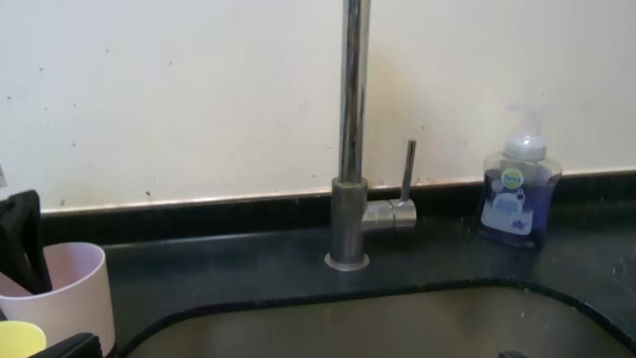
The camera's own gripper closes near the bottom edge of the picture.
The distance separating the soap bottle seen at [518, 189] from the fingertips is 35.6 centimeters.
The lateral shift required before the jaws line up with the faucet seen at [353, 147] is 3.1 centimeters to the right.
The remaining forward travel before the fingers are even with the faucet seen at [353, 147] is 26.1 centimeters.
